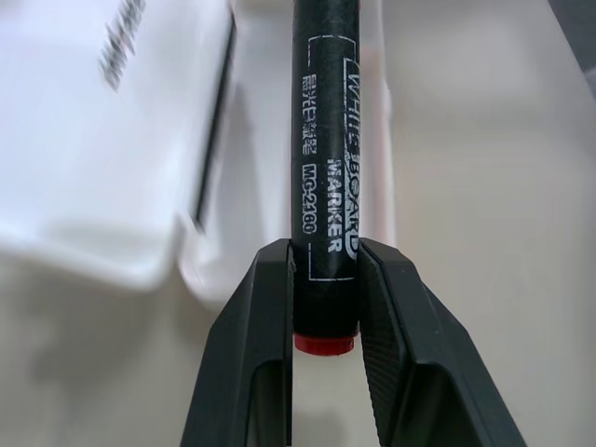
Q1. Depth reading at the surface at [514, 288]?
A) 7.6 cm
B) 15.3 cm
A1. B) 15.3 cm

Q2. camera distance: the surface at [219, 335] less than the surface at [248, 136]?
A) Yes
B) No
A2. A) Yes

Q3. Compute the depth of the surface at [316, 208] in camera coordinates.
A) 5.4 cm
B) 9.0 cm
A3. B) 9.0 cm

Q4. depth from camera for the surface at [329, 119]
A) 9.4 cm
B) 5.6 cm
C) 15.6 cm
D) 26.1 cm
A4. A) 9.4 cm

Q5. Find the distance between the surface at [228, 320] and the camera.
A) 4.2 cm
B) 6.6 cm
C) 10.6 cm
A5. B) 6.6 cm

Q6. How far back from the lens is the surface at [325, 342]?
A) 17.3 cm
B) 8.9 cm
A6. B) 8.9 cm

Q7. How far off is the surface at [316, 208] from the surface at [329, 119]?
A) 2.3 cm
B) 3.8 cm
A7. A) 2.3 cm

